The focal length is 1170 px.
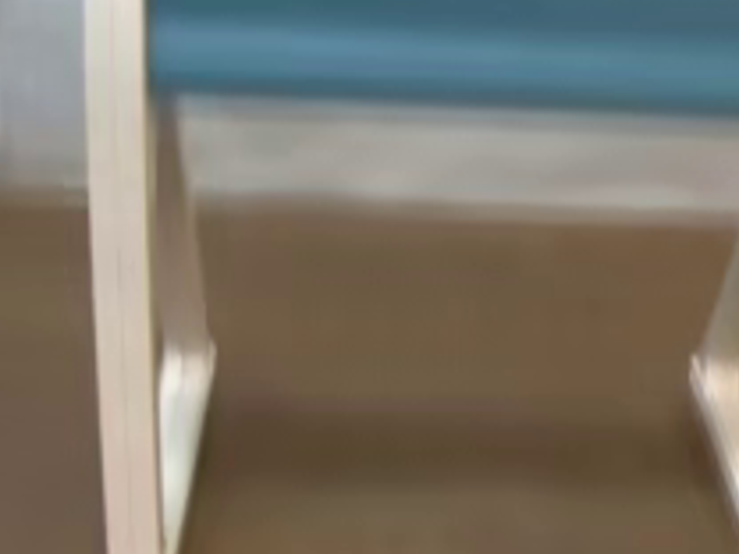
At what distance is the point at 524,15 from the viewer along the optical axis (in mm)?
417

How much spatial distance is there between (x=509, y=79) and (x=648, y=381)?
0.858ft

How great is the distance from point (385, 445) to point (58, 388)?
0.172 metres

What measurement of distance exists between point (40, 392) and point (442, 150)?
0.297 metres

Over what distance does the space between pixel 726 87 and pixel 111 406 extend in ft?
0.862

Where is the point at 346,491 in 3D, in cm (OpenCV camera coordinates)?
(-0.9, 10.2, 55.9)

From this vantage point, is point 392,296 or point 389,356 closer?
point 389,356

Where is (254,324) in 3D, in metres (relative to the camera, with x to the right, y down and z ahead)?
(-0.062, 0.027, 0.667)

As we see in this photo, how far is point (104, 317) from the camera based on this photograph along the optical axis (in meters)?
0.449

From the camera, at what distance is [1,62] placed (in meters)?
0.746

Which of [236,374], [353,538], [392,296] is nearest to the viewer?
[353,538]

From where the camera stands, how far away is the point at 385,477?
0.565m

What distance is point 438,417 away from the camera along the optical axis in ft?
1.979

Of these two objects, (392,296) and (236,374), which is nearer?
(236,374)

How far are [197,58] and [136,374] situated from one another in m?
0.123

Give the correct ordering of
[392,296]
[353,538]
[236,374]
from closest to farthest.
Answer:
[353,538] → [236,374] → [392,296]

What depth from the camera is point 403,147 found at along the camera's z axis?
767 millimetres

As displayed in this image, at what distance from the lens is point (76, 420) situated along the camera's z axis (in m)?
0.600

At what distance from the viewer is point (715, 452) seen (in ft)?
1.858

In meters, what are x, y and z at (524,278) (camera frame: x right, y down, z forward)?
(0.097, 0.001, 0.714)

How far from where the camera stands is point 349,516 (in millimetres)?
545

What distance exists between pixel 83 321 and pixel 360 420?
174mm

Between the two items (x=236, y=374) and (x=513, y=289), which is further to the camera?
(x=513, y=289)
